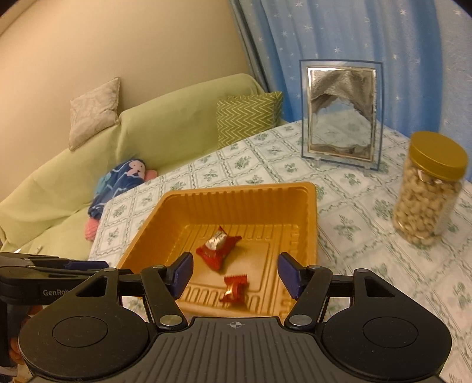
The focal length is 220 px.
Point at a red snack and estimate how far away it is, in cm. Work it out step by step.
Location: (217, 247)
Edge pixels: (205, 262), (226, 233)
Size in pixels = sqrt((226 - 205)^2 + (262 - 233)^2) = 36 px
True size: about 5.4 cm
Distance from the camera = focal length * true size / size in pixels = 220 * 5.4 / 36 = 33.0 cm
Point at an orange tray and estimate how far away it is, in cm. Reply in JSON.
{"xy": [274, 218], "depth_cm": 35.3}
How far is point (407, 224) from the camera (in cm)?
24.8
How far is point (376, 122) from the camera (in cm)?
33.6
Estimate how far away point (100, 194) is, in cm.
107.1
